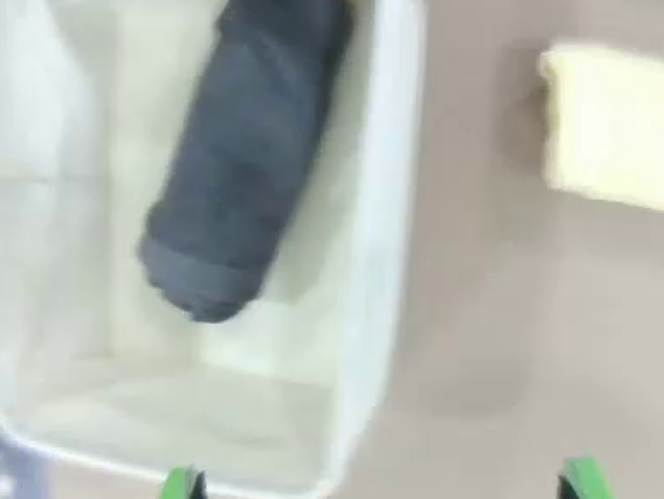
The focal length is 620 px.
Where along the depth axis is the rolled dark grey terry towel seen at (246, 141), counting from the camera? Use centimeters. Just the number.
33.3
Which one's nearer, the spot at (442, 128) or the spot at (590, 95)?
spot at (590, 95)
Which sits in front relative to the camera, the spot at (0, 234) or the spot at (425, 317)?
spot at (0, 234)
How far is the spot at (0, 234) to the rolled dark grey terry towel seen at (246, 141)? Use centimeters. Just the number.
15.0
